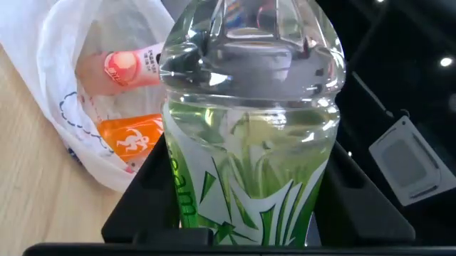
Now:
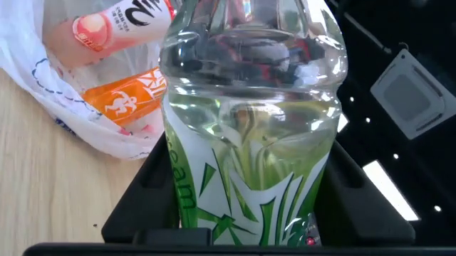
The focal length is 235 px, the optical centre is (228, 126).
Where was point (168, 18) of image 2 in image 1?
hidden
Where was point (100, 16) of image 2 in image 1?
[133, 55]
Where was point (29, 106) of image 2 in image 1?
[48, 135]
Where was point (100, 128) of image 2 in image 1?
[107, 163]
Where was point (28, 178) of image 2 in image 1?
[30, 213]
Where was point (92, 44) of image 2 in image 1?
[119, 78]
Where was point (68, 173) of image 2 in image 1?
[67, 206]
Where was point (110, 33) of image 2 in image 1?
[138, 72]
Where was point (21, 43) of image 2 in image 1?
[57, 76]
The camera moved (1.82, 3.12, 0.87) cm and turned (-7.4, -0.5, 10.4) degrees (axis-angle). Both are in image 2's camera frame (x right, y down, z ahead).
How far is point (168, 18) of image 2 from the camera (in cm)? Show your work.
Match in image 1: hidden, so can't triangulate
Estimated depth: about 33.7 cm
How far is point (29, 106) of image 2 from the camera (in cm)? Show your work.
Match in image 1: (48, 135)
Lens distortion: small
Without the rotation = (48, 135) rotated by (7.4, 0.5, -10.4) degrees = (54, 137)
Disparity in y = 137 - 106 = 31 px
Pixels from centre = 137 - 126 = 11 px
Depth = (focal length * move down - pixels from centre * move ahead) / disparity = (235 * 3.12 - 11 * 0.87) / 31 = (733.2 - 9.57) / 31 = 723.63 / 31 = 23.3 cm
